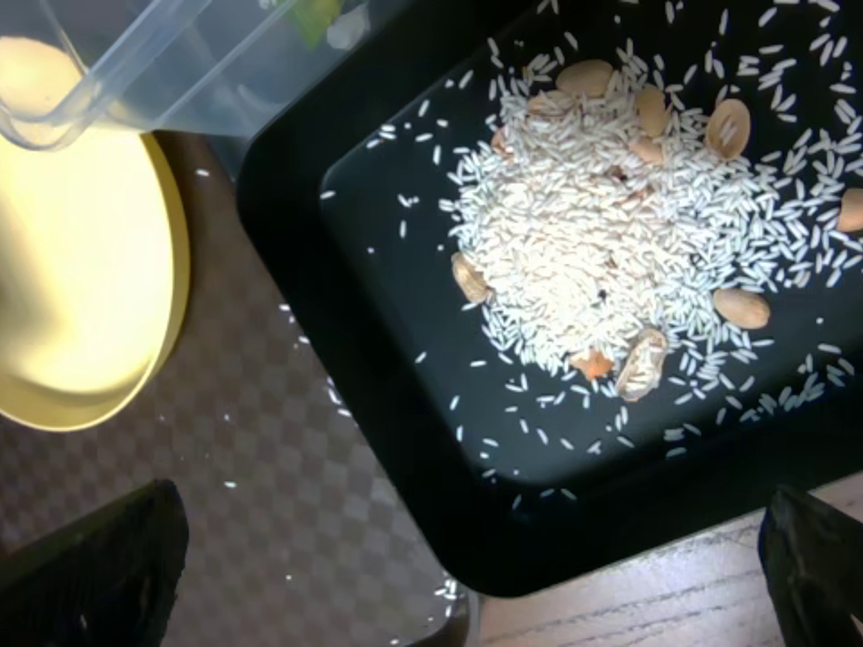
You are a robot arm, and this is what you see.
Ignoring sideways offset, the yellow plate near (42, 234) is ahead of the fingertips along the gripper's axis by 21.5 centimeters.
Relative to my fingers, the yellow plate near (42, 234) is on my left.
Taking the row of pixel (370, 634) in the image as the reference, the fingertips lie above it.
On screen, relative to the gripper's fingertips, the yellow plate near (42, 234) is higher.
